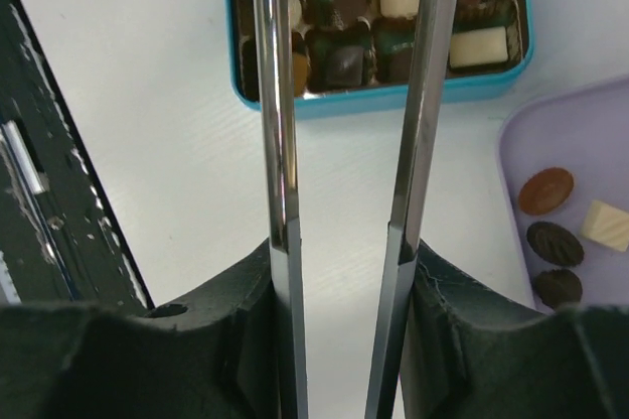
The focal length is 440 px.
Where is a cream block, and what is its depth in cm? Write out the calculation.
Pixel: (609, 227)
Endpoints: (602, 243), (616, 209)
Span in the image = sqrt((616 - 602)**2 + (243 - 209)**2) = 37 px
True span ~ 2.3 cm
Depth = focal length * true span / span in the image = 440 * 2.3 / 37 = 27.4 cm
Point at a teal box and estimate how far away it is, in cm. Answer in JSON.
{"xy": [482, 84], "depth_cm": 24.8}
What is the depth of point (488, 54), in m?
0.277
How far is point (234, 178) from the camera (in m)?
0.338
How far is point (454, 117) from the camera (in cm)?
30.1
